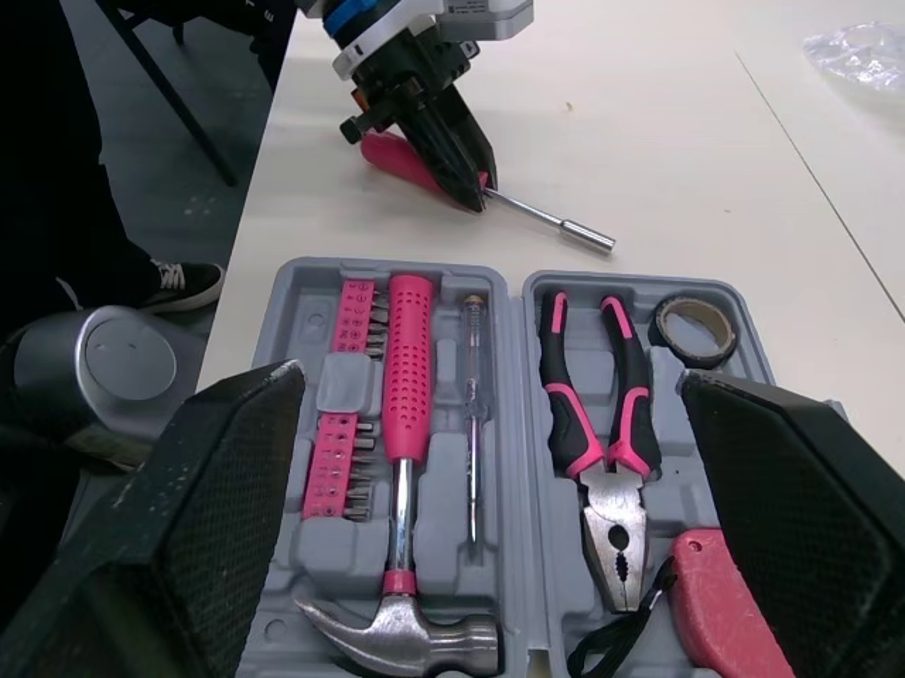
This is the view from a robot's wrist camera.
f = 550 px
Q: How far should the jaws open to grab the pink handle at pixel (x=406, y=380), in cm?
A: 2.1 cm
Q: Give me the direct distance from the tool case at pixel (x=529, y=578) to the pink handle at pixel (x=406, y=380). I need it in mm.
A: 99 mm
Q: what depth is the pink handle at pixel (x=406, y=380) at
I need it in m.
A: 0.255 m
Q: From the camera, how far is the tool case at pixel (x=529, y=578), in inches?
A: 8.2 in
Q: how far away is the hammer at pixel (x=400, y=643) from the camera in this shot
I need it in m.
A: 0.196 m
